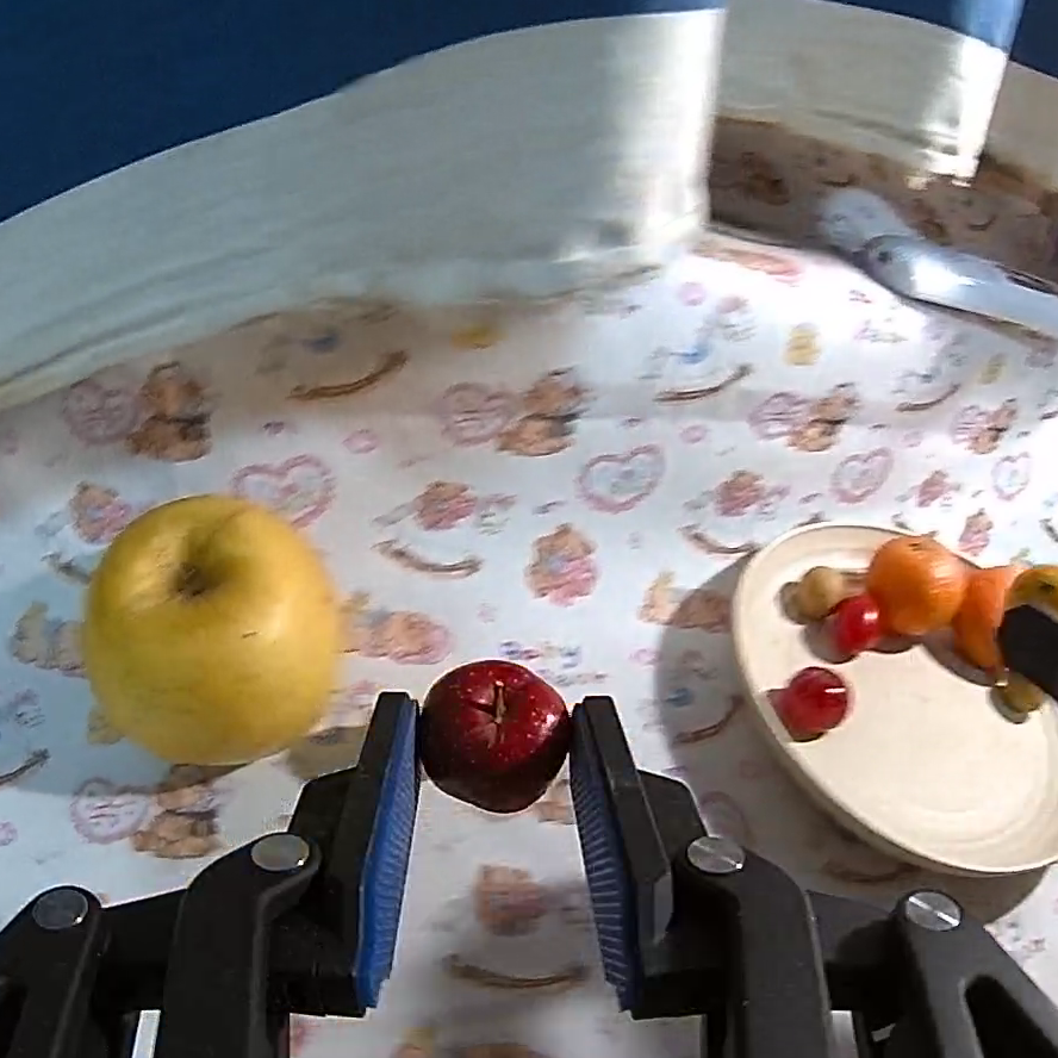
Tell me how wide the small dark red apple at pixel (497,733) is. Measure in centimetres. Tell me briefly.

The small dark red apple at pixel (497,733): about 2.6cm.

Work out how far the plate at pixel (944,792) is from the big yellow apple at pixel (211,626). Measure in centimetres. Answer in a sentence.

The distance is about 27.1cm.

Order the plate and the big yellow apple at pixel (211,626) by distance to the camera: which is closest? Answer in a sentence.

The big yellow apple is in front.

